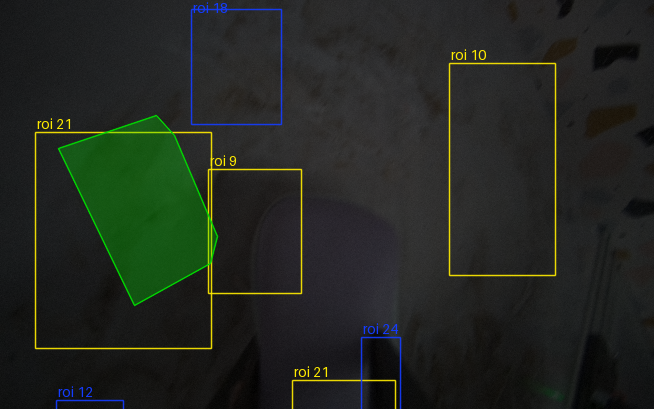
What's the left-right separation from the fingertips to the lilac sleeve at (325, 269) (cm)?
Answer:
0.1 centimetres to the right
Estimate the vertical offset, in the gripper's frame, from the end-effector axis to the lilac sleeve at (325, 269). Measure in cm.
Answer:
3.3 centimetres up
